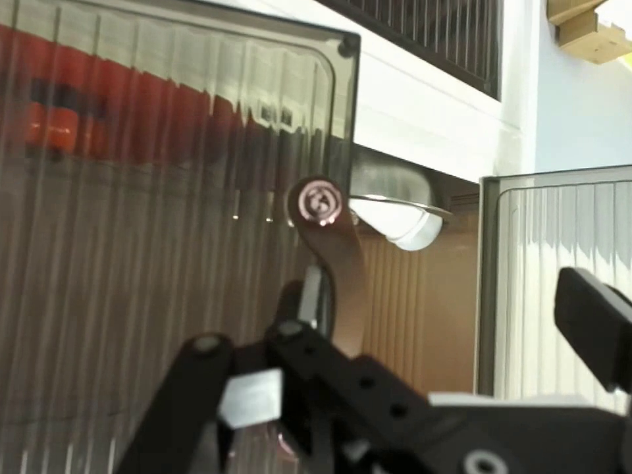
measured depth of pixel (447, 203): 36.3 cm
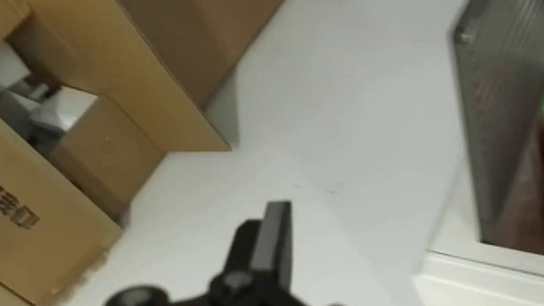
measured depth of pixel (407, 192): 85.4 cm
